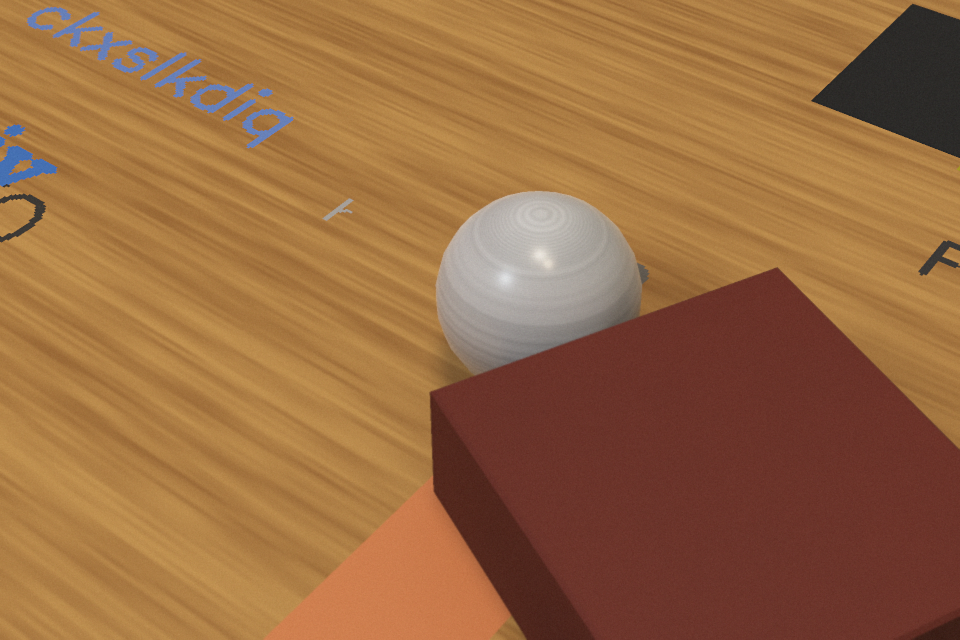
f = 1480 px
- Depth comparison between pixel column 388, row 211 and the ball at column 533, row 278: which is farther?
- pixel column 388, row 211
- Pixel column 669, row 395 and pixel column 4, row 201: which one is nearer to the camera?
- It looks like pixel column 669, row 395 is nearer.
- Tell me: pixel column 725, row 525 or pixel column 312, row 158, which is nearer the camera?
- Going with pixel column 725, row 525.
